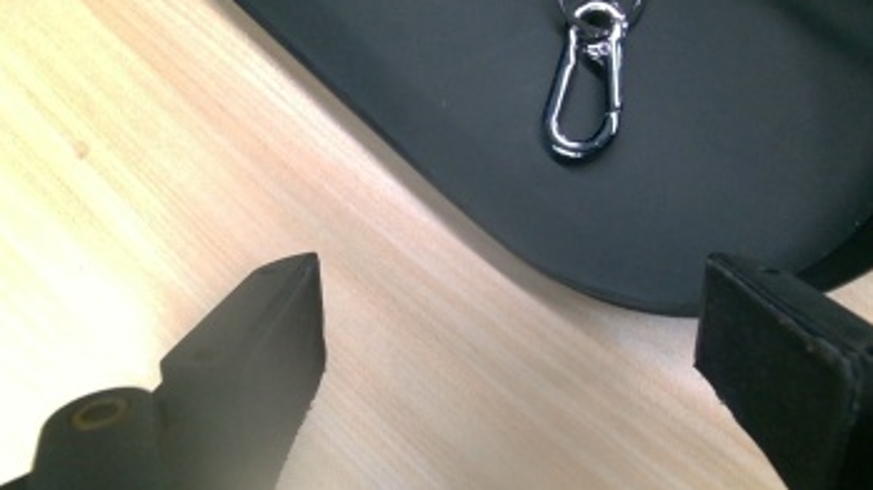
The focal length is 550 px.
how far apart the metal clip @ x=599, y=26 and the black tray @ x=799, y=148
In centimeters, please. Straight line: 7 cm.
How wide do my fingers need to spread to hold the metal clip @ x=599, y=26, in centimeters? I'd say 2 cm.
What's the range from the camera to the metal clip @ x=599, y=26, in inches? Its depth is about 7 in.
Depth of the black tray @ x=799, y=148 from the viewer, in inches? Close to 6 in.
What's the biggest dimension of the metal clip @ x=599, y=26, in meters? I'd put the metal clip @ x=599, y=26 at 0.05 m.
